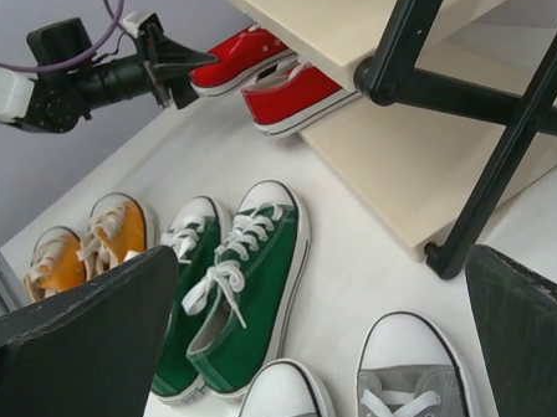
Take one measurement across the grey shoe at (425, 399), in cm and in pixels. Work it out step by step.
Actual size ≈ 8.6 cm
Edges: (358, 399), (475, 399)
Size in pixels = 475 − 358 = 117 px
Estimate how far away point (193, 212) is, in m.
0.593
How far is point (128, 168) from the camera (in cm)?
81.5
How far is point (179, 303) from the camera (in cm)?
46.8
